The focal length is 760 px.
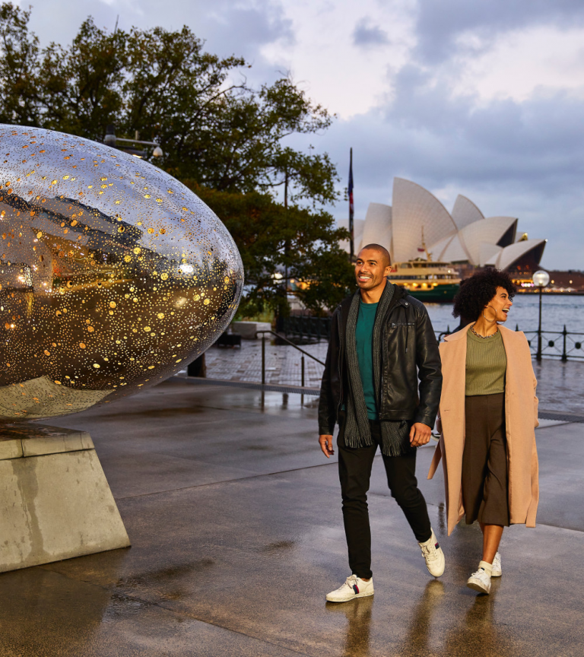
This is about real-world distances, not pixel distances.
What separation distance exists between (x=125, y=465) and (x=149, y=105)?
1221cm

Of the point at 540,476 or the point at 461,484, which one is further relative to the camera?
the point at 540,476

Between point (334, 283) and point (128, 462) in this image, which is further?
point (334, 283)

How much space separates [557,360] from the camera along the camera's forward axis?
21047 mm

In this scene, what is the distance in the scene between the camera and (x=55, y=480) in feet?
13.2

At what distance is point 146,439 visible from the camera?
7.55 metres

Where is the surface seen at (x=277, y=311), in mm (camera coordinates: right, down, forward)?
(-323, -392, 17516)

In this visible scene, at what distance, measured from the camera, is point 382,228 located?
72500 millimetres

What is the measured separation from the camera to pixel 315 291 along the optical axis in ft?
51.2

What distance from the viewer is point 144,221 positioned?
10.9 ft

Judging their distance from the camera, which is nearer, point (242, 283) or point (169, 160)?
point (242, 283)

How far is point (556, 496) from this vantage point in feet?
17.8

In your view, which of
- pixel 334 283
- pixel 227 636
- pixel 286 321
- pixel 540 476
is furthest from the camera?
pixel 286 321

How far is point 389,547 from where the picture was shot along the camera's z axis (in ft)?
13.9

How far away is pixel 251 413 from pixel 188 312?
5.97 metres

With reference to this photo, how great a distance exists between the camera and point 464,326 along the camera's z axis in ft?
14.5

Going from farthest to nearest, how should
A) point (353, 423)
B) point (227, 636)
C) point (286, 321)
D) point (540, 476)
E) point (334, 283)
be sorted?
point (286, 321), point (334, 283), point (540, 476), point (353, 423), point (227, 636)

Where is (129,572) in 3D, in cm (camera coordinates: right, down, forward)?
(-80, 120, 375)

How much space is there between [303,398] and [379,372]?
741 cm

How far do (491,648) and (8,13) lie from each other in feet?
56.4

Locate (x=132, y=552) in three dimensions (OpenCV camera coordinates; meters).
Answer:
(-0.85, 1.20, 4.08)

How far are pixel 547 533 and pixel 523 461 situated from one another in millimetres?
987

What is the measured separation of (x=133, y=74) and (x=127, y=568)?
14.5m
